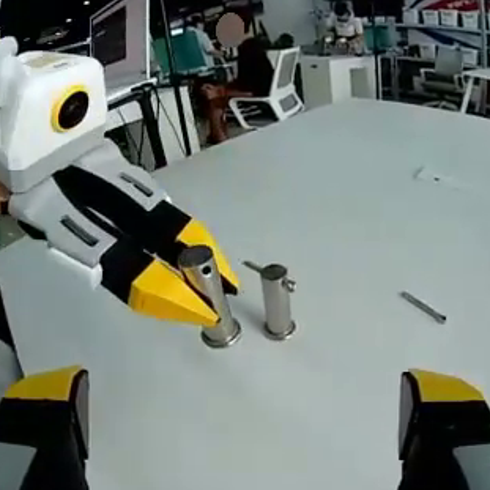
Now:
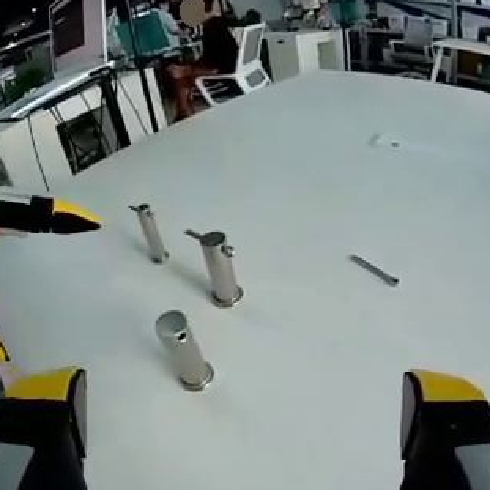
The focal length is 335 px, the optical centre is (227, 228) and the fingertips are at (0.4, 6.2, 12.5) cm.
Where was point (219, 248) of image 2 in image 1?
[280, 282]
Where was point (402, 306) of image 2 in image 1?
[447, 342]
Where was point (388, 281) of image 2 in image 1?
[436, 318]
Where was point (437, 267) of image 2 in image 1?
[479, 304]
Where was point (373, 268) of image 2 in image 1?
[422, 305]
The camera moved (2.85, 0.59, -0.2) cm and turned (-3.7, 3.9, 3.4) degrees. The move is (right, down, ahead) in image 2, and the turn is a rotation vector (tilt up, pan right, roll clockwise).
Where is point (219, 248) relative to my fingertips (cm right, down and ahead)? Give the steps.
Match in image 1: (280, 282)
Lens distortion: small
Without the rotation = (280, 282) rotated by (3.7, -3.9, -3.4) degrees = (259, 257)
Disparity in x = 259 − 219 = 40 px
Pixels from centre = 259 − 227 = 32 px
Depth = (focal length × move right − pixels from centre × move ahead) / disparity = (335 × 2.85 − 32 × (-0.2)) / 40 = (954.75 − (-6.4)) / 40 = 961.15 / 40 = 24.0 cm
Right of the camera = (x − centre x) × depth / focal length = (219 − 227) × 24.0 / 335 = -0.6 cm
Down from the camera = (y − centre y) × depth / focal length = (248 − 228) × 24.0 / 335 = 1.4 cm
From the fingertips = (right, down, depth) − fingertips = (-0.6, 1.4, 24.0) − (0.4, 6.2, 12.5) = (-1.0, -4.8, 11.5) cm
Would the fingertips close on that exact spot? no
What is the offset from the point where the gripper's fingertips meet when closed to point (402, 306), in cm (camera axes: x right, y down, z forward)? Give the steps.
Match in image 1: (447, 342)
Lens distortion: too large to triangulate
Estimated depth ≈ 23.6 cm
Right of the camera ≈ 13.9 cm
Down from the camera ≈ 6.2 cm
From the fingertips = (right, down, depth) − fingertips = (13.9, 6.2, 23.6) − (0.4, 6.2, 12.5) = (13.5, 0.0, 11.1) cm
Would the fingertips close on that exact spot? no
